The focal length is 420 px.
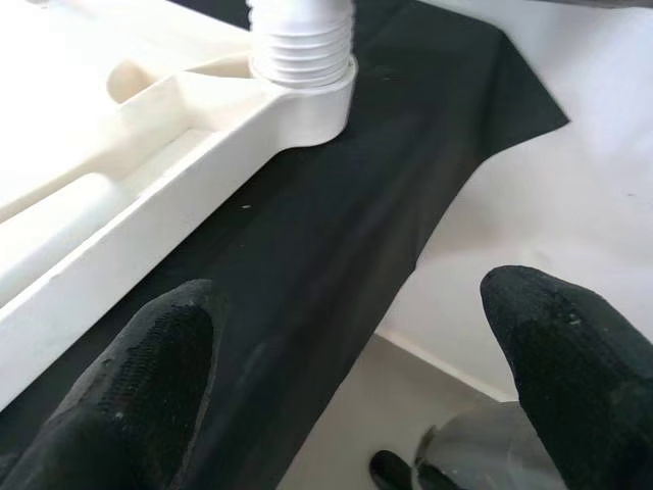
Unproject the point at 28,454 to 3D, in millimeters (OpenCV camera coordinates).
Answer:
(-41, 28, 56)

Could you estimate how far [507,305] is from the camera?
90mm

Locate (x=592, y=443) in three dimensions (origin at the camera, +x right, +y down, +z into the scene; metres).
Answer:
(0.042, 0.031, 0.065)

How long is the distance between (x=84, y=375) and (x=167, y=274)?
13.6 centimetres

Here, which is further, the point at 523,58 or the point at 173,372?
the point at 523,58

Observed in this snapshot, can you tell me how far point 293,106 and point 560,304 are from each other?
0.19 meters

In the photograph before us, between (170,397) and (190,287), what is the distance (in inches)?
1.14

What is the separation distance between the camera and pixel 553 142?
44.1 centimetres

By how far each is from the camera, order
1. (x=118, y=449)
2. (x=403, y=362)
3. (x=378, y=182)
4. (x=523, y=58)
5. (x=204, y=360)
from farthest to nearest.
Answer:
(x=403, y=362) > (x=523, y=58) > (x=378, y=182) > (x=204, y=360) > (x=118, y=449)

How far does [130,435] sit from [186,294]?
0.03 m

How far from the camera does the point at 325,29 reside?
20.5cm

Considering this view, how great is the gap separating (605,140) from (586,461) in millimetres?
439

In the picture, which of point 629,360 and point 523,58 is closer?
point 629,360

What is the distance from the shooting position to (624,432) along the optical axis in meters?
0.06

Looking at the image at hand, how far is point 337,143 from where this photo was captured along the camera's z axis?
10.50 inches

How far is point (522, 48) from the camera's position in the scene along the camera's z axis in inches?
15.17

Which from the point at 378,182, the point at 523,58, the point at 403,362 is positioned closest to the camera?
the point at 378,182

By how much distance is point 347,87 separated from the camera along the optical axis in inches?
9.57

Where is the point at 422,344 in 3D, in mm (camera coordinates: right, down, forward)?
(213, 224, 942)

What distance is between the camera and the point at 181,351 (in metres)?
0.08

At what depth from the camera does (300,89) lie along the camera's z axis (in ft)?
0.75

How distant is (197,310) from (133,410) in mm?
27

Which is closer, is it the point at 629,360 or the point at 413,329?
the point at 629,360
